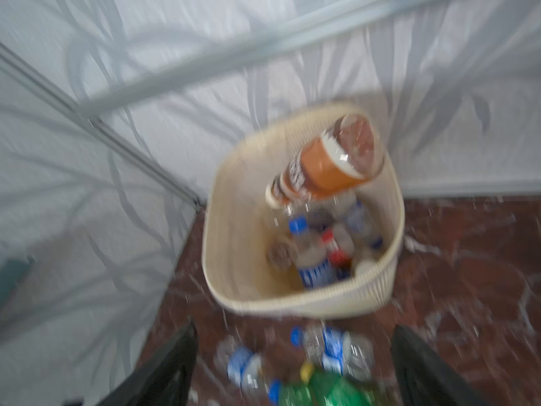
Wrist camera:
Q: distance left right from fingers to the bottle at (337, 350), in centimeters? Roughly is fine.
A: 8 cm to the right.
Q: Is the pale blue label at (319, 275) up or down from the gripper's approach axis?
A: Down.
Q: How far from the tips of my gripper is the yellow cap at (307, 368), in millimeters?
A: 394 mm.
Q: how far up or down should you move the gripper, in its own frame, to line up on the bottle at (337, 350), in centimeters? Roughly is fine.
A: 31 cm down.
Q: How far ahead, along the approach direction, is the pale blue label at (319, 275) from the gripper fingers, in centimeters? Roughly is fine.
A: 23 cm.
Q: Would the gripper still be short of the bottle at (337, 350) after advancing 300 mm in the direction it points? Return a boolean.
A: False
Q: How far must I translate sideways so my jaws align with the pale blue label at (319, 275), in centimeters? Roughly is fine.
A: 5 cm to the right.
